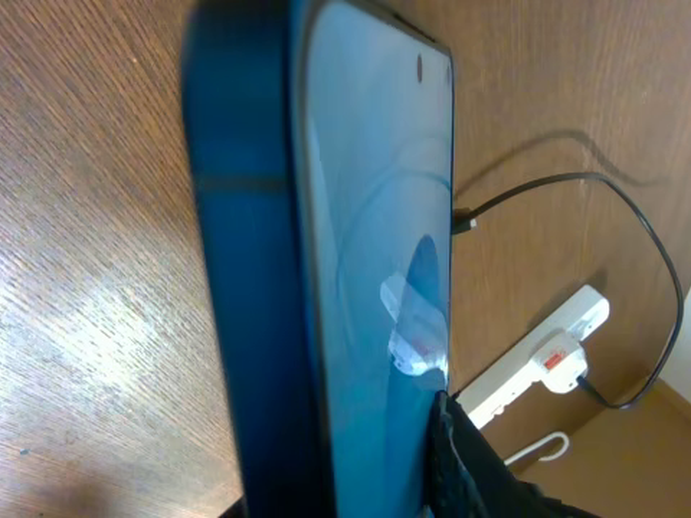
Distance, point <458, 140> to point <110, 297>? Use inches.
Approximately 8.0 inches.
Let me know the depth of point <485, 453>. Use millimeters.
It's about 68 millimeters away.
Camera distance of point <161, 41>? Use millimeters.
Approximately 179 millimeters.
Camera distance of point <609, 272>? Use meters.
I'd say 0.477 meters.
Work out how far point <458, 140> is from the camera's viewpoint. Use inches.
10.7 inches from the camera.
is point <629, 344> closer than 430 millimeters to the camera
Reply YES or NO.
NO
